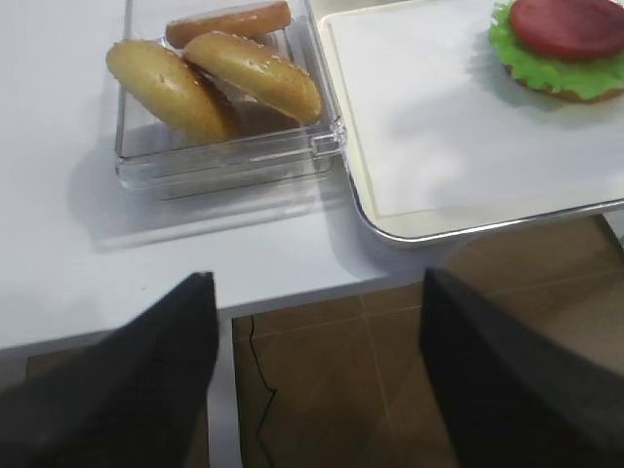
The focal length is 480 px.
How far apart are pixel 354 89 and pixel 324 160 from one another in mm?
79

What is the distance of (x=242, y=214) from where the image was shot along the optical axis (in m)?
0.313

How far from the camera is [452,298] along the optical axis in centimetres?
9.9

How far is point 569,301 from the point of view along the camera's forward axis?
1068 millimetres

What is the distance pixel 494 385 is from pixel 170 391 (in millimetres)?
56

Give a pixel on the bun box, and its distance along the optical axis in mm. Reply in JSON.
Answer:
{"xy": [229, 146], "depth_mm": 283}

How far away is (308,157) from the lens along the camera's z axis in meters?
0.290

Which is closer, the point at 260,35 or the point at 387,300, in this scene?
the point at 260,35

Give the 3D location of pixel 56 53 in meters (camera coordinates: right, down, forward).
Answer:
(-0.221, -0.136, 0.414)

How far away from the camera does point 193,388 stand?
101mm

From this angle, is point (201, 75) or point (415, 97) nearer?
point (201, 75)

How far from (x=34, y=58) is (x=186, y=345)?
1.350ft

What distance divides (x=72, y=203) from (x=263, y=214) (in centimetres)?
13.1

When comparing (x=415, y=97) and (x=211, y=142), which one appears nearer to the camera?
(x=211, y=142)

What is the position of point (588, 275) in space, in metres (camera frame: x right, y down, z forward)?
(0.628, 0.145, 1.099)

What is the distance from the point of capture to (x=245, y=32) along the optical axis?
1.107 ft

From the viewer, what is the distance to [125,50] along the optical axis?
271mm

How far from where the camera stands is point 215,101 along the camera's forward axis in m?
0.288
